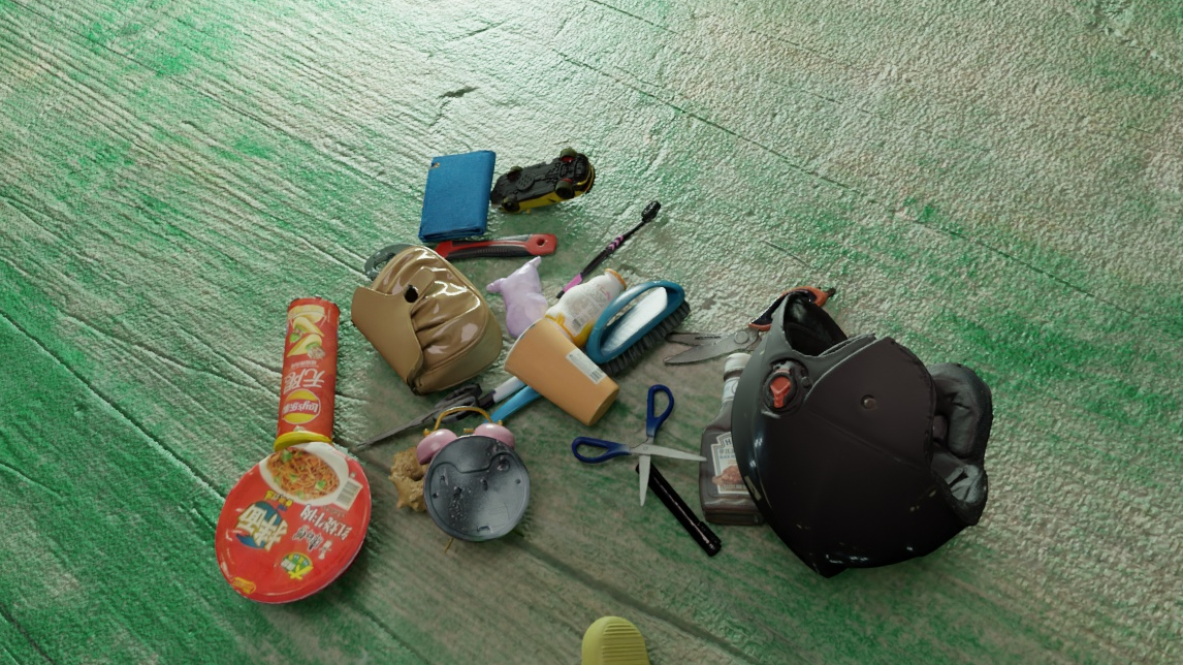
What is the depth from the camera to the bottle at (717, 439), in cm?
103.9
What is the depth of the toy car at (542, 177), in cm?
129.4
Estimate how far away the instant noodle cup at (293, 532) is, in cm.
109.9
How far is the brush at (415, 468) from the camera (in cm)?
112.2
